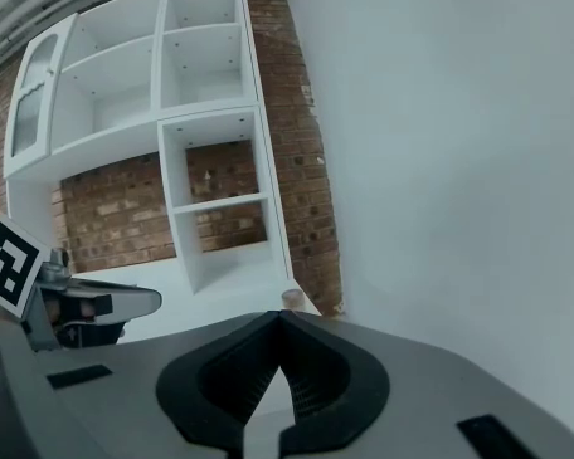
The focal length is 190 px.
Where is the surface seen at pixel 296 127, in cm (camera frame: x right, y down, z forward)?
(4.3, -45.9, 78.3)

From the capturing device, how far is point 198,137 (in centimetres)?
55.6

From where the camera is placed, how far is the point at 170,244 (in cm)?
72.7

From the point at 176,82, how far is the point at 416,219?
3.011ft

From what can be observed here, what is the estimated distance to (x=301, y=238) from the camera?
33.45 inches

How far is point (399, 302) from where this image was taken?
53.2 centimetres

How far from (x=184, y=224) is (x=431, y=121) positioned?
69.0 cm

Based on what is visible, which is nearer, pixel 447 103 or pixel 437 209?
pixel 447 103

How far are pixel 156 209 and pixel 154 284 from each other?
31.4 centimetres

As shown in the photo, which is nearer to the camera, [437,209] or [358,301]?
[437,209]

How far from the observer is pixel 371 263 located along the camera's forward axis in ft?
2.120

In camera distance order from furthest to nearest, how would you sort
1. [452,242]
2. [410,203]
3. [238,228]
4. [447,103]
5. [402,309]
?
[238,228] > [402,309] > [410,203] > [452,242] > [447,103]

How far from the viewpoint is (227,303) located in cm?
44.2

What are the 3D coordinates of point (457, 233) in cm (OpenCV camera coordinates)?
(35.7, 1.4, 32.0)

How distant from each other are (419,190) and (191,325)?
60.0cm

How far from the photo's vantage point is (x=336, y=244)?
0.887m

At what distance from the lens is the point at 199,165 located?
717 mm

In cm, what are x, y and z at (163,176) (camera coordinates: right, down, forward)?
(-32.6, -13.5, 43.4)

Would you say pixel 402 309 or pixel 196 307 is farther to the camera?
pixel 402 309

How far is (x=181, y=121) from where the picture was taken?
0.421 meters

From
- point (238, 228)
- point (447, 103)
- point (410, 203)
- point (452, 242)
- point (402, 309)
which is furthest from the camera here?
point (238, 228)

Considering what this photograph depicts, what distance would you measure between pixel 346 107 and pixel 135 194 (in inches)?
35.55

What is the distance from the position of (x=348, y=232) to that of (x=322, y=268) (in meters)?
0.226
